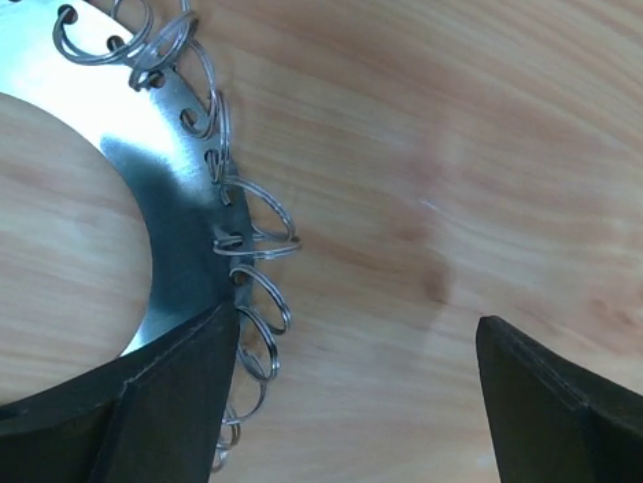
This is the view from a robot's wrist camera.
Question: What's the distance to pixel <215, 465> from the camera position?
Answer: approx. 6.6 inches

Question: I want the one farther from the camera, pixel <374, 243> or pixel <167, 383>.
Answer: pixel <374, 243>

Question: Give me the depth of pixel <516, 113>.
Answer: approx. 6.0 inches

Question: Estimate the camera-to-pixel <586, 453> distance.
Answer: approx. 2.9 inches

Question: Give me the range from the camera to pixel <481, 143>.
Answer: approx. 6.0 inches

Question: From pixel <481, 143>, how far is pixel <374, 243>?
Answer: approx. 1.7 inches

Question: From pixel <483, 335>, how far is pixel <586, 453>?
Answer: approx. 2.6 inches

